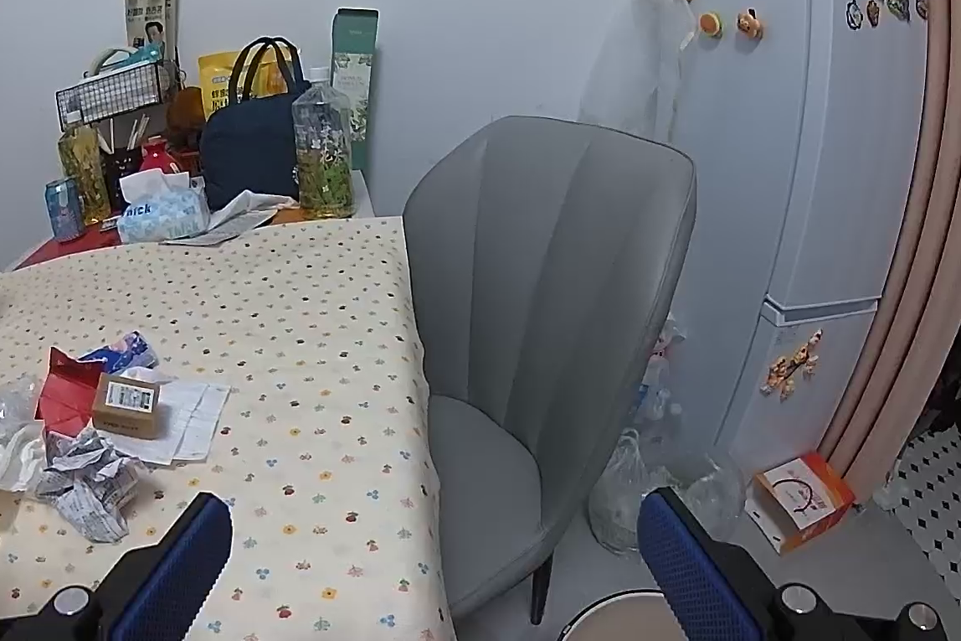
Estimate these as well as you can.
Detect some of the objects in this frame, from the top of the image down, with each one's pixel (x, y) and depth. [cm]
- green tall box: [354, 31]; 91.2 cm
- dark blue handbag: [248, 142]; 75.2 cm
- blue drink can: [62, 198]; 71.3 cm
- tissue pack: [171, 214]; 67.6 cm
- gray chair: [546, 256]; 70.7 cm
- red paper envelope: [67, 395]; 30.7 cm
- small brown cardboard box: [122, 405]; 30.1 cm
- crumpled gray paper: [84, 478]; 25.3 cm
- orange cardboard box: [794, 502]; 100.5 cm

